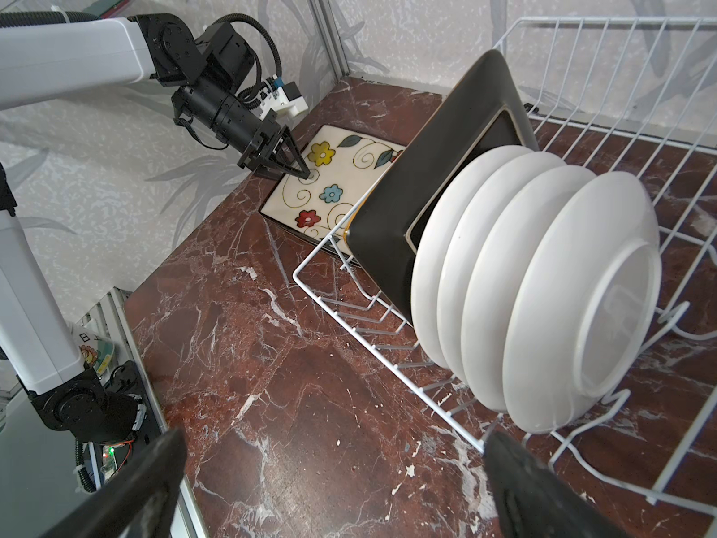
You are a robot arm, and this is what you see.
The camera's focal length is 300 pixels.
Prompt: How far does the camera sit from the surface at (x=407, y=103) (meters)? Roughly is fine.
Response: 0.61 m

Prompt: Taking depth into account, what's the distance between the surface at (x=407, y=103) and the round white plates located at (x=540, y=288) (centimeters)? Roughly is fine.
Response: 52 cm

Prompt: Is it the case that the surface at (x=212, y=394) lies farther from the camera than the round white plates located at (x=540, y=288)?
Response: yes

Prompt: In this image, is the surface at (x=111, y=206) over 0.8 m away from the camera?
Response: no

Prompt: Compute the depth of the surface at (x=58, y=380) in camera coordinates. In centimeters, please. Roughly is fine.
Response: 32 cm

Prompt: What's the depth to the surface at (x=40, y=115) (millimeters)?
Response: 441 mm

